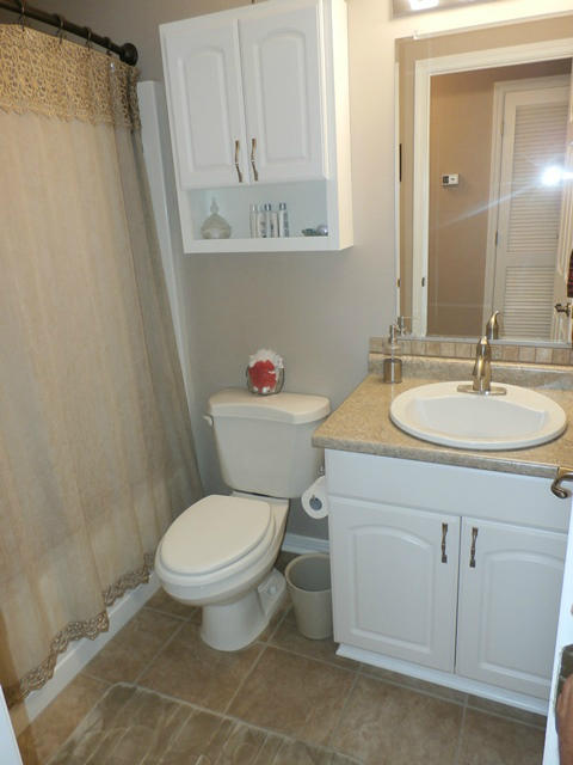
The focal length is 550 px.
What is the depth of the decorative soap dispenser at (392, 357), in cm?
185.2
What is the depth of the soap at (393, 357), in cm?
185.2
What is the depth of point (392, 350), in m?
1.82
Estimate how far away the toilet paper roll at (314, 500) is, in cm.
178.2
